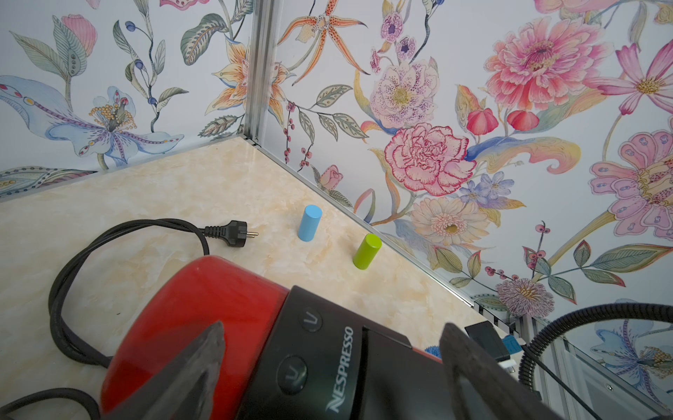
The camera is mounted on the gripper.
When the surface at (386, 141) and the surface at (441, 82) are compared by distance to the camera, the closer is the surface at (441, 82).
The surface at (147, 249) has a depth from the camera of 31.5 centimetres.
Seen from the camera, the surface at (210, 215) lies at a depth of 38.6 centimetres.
